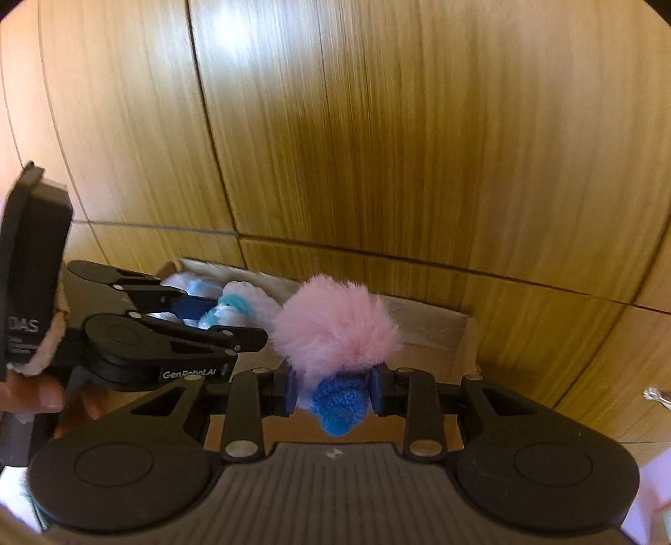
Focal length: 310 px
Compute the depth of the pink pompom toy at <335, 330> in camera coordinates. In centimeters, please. Looks like 12.1 centimeters.
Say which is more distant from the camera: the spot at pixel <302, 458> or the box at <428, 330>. The box at <428, 330> is further.
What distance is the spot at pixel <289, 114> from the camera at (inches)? Close to 6.2 inches.
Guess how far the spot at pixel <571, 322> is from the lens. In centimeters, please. Maybe 17.6 centimeters.
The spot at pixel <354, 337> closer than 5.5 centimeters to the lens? No
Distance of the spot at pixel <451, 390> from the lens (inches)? 3.4 inches or so.
